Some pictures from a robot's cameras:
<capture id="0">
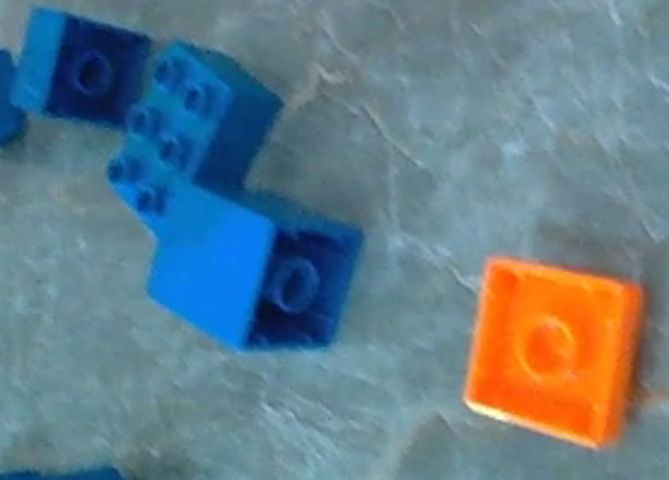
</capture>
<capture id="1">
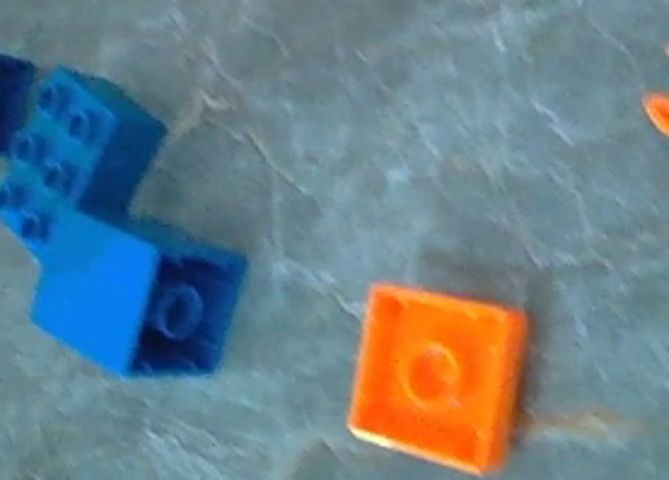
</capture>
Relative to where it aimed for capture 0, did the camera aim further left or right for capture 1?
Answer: right
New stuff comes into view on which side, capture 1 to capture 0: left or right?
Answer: left
